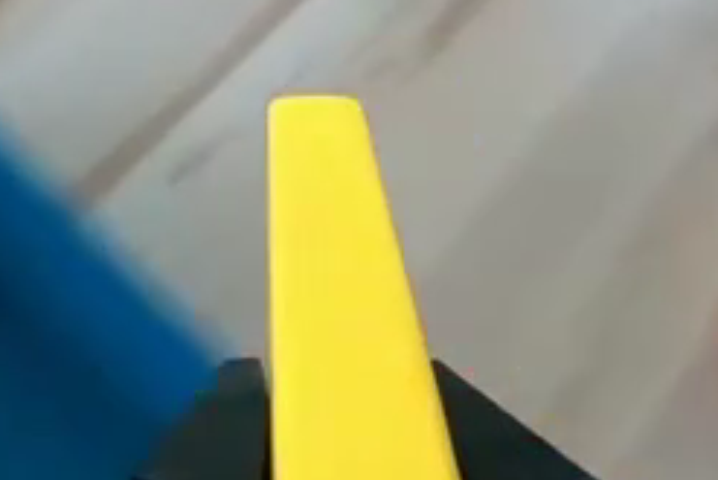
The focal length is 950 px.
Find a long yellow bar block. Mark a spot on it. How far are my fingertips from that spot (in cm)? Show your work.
Where the fingertips would meet: pixel (335, 412), depth ≈ 11.0 cm
Long yellow bar block: pixel (347, 370), depth ≈ 8.6 cm
Forward = object depth - fingertip depth = 8.6 - 11.0 = -2.4 cm
Right of the fingertips ≈ -0.1 cm
Down from the fingertips ≈ -0.8 cm
Total distance = sqrt(forward^2 + right^2 + down^2) = sqrt((-2.4)^2 + (-0.1)^2 + (-0.8)^2) = 2.5 cm
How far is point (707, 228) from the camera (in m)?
0.337
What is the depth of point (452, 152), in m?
0.315
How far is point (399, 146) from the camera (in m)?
0.310
